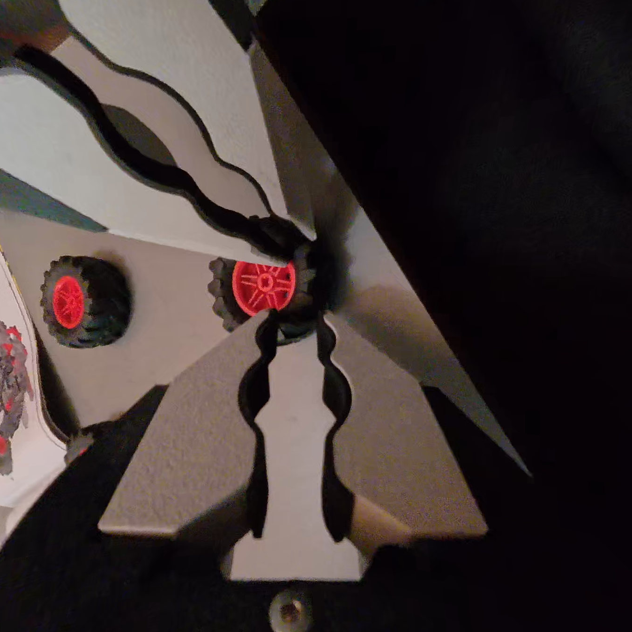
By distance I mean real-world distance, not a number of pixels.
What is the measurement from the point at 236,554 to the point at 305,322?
143mm

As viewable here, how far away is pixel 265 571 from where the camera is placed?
0.187 meters

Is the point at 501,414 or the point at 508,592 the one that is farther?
the point at 501,414

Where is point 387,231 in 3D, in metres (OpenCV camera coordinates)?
(0.030, -0.035, 0.167)

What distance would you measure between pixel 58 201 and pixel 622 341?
0.596ft

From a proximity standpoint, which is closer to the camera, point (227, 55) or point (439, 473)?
point (439, 473)

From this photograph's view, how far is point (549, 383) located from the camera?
142mm

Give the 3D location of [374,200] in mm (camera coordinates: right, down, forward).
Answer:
(25, -48, 171)

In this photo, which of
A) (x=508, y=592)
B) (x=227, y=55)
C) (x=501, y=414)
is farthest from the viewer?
(x=501, y=414)

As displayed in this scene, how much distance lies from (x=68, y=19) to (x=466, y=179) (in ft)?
0.427

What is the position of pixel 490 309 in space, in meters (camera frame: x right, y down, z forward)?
(0.067, -0.001, 0.151)

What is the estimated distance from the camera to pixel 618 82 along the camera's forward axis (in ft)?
0.430

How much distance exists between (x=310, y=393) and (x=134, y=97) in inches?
7.63

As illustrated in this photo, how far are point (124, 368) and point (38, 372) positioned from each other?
0.270 feet

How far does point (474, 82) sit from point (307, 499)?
0.613 feet

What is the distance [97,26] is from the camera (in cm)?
8.5

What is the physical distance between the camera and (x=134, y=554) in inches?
2.16

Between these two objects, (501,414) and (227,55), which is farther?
(501,414)

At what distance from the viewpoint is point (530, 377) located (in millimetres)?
145

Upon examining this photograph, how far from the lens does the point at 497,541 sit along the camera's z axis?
0.061 meters

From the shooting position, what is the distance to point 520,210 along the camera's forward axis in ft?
0.480

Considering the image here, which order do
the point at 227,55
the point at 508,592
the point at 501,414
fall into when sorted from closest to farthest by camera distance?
the point at 508,592 → the point at 227,55 → the point at 501,414

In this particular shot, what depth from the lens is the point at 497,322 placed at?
0.150 m
